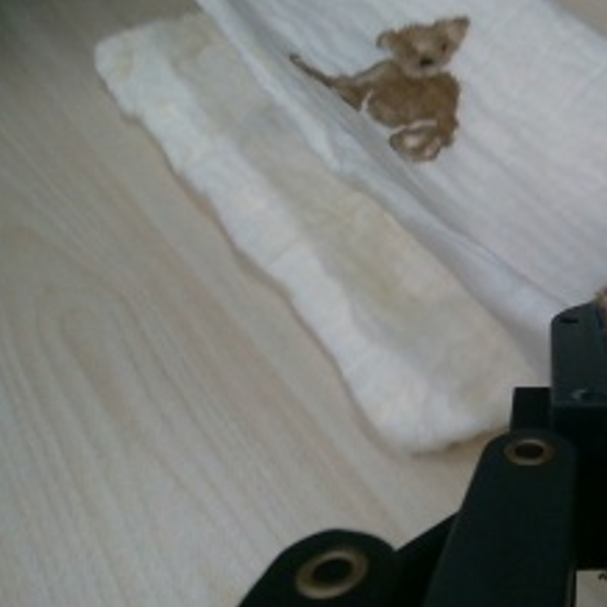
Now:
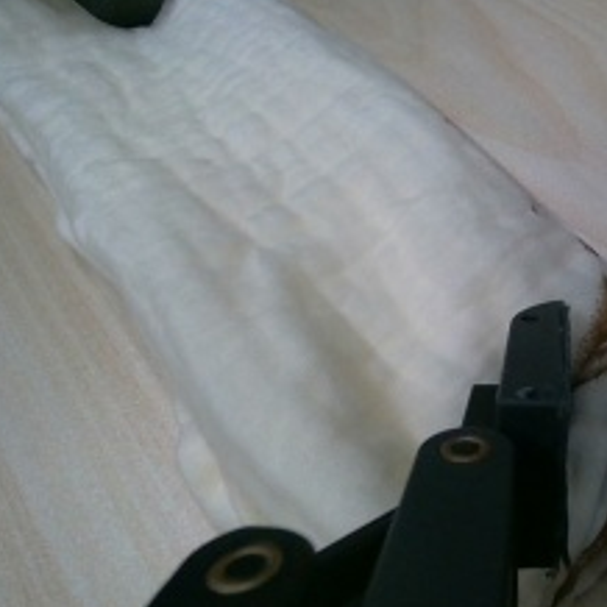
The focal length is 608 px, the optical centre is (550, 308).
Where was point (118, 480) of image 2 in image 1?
[340, 365]
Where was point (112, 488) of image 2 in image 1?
[337, 370]
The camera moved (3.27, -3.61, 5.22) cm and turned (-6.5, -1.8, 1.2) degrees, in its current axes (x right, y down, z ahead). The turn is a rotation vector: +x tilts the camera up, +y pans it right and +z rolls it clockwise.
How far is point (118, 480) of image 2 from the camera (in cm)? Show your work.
Match in image 1: (340, 365)
Lens distortion: small
Corrected for the turn = (340, 365) rotated by (6.5, 1.8, -1.2) degrees = (363, 300)
Shift in x = 363 - 118 = 245 px
Pixels from centre = 363 - 550 = -187 px
Depth = (focal length × move right - pixels from centre × move ahead) / shift = (608 × 3.27 - (-187) × 5.22) / 245 = (1988.16 - (-976.14)) / 245 = 2964.3 / 245 = 12.1 cm
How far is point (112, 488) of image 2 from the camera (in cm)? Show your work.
Match in image 1: (337, 370)
Lens distortion: small
Corrected for the turn = (337, 370) rotated by (6.5, 1.8, -1.2) degrees = (360, 305)
Shift in x = 360 - 112 = 248 px
Pixels from centre = 360 - 550 = -190 px
Depth = (focal length × move right - pixels from centre × move ahead) / shift = (608 × 3.27 - (-190) × 5.22) / 248 = (1988.16 - (-991.8)) / 248 = 2979.96 / 248 = 12.0 cm
